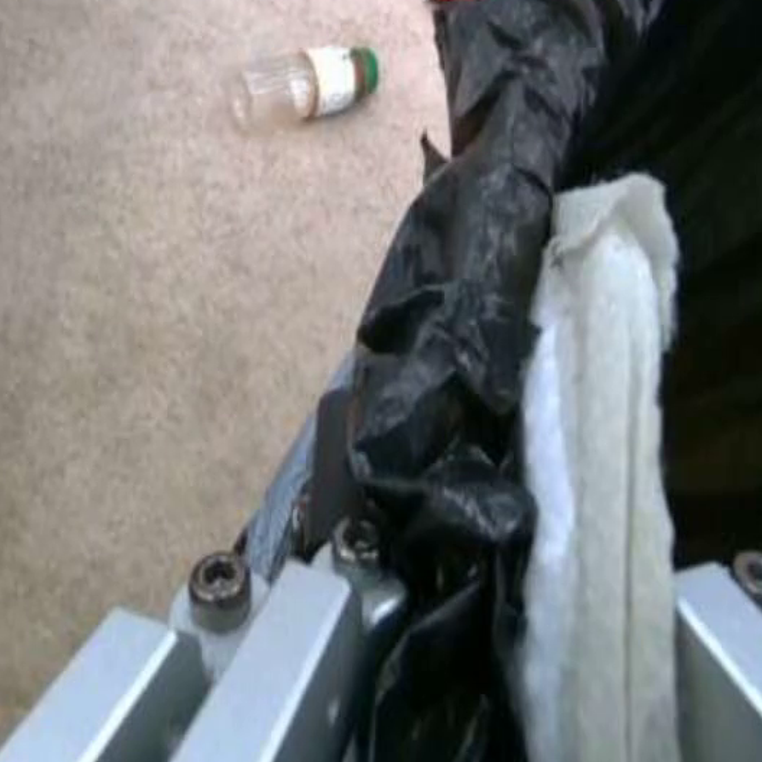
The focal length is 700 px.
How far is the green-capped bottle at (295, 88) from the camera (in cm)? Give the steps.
Real size ≈ 16.2 cm
Edges: (231, 102), (378, 72)
Apparent size = √((378 - 231)² + (102 - 72)²) = 150 px
Distance = focal length × real size / apparent size = 700 × 16.2 / 150 = 75.6 cm
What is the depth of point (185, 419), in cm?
54.6
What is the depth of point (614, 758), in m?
0.087
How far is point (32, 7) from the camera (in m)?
0.735
